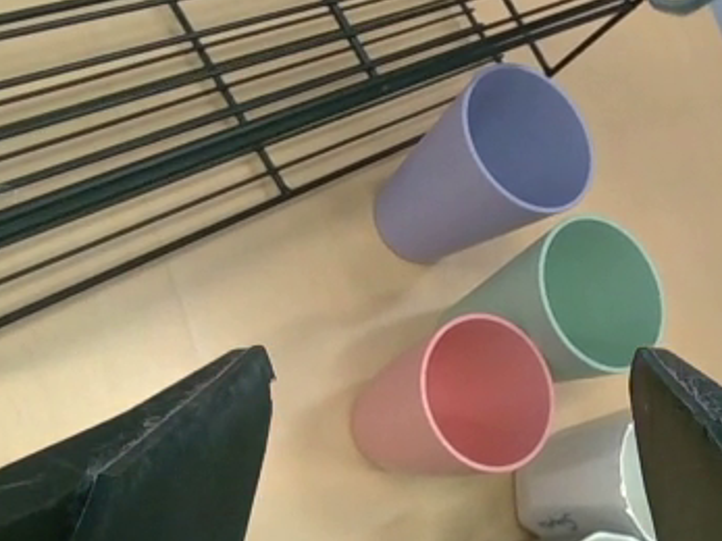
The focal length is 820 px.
To shift a zoomed-in viewing window from the green cup at x=581, y=288 over to the pink cup at x=465, y=402, would the window move left or right? -> left
With only leftward moves allowed in the camera's view, which of the green cup at x=581, y=288 or the pink cup at x=465, y=402 should be moved to close the gap between them? -> the green cup
Cropping in from just one edge, from which edge, top or bottom, would the pink cup at x=465, y=402 survive longer than the green cup at x=581, y=288? -> top
Hooking the rack at x=132, y=3 and towing it leftward across the picture would take it which way, toward the centre or away from the centre? -> away from the centre
